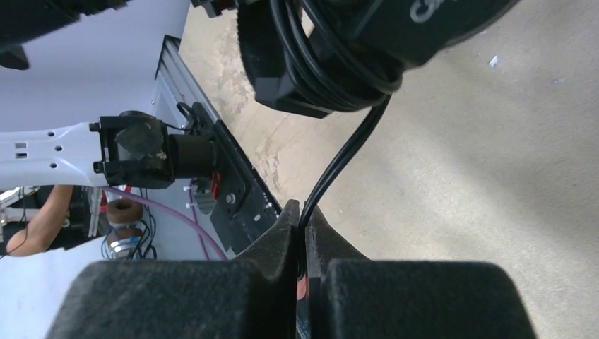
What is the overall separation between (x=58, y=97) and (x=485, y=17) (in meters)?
0.695

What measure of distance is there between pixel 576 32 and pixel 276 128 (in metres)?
0.267

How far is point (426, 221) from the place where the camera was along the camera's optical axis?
0.232m

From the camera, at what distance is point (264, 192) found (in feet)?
1.241

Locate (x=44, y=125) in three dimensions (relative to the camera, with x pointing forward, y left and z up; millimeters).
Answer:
(570, 492, 93)

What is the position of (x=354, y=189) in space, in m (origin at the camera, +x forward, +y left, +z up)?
(0.281, -0.045, -0.014)

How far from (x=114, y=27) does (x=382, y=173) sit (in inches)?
21.38

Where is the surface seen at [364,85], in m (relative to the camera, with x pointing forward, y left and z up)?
(0.097, -0.019, 0.028)

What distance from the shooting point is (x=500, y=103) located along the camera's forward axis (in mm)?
194

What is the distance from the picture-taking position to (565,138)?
0.171 meters

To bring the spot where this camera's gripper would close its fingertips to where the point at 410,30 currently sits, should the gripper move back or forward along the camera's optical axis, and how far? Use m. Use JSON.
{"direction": "back", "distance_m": 0.070}

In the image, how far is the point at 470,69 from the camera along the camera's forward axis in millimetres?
205

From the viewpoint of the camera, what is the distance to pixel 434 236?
228 millimetres

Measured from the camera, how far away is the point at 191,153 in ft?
1.347

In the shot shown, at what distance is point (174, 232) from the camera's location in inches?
23.24

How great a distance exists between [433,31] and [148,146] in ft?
1.154

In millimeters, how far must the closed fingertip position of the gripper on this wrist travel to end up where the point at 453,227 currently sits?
129

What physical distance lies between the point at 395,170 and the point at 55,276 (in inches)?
109.67

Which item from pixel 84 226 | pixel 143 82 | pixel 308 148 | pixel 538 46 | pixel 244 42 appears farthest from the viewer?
pixel 84 226

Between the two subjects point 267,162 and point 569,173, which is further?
point 267,162

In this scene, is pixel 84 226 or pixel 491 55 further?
pixel 84 226

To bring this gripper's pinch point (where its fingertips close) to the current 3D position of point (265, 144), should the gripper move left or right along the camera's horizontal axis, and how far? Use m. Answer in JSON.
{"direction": "left", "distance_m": 0.046}

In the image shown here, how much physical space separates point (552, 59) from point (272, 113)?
0.262 m

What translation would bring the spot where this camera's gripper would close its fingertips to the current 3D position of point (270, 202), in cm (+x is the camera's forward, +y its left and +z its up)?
(22.0, 4.0, -1.8)

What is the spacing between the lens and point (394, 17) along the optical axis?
0.078 m

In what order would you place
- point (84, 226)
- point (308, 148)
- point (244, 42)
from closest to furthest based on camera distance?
point (244, 42) < point (308, 148) < point (84, 226)
